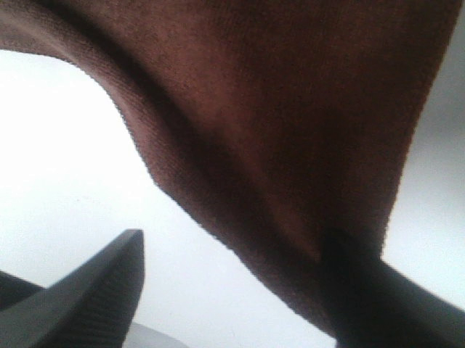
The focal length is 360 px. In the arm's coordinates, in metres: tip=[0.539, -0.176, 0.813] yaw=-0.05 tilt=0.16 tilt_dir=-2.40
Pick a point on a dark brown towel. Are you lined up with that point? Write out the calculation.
Dark brown towel: at (270, 112)
Going straight down, the gripper lands at: (244, 172)
Error right in the image ≈ 0.010 m
Error up in the image ≈ 0.043 m
Image right, in the arm's axes = (cos(yaw), sin(yaw)) = (cos(-0.05), sin(-0.05)) = (0.999, -0.050)
Image up, in the arm's axes = (-sin(yaw), cos(yaw)) = (0.050, 0.999)
Move = error right * image right + error up * image up = 0.010 * (0.999, -0.050) + 0.043 * (0.050, 0.999) = (0.012, 0.042) m
Goal = tip + move = (0.539, -0.176) + (0.012, 0.042) = (0.551, -0.134) m
Length of the move = sqrt(0.012^2 + 0.042^2) = 0.044 m
Lined up (within 0.02 m)? 0.044 >= 0.02, so no
